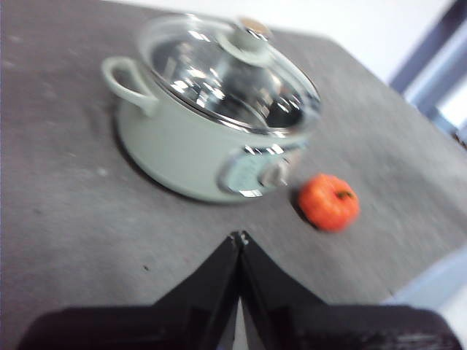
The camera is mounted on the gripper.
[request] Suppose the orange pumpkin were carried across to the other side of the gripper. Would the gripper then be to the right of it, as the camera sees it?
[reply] yes
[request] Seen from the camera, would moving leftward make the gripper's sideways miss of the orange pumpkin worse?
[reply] yes
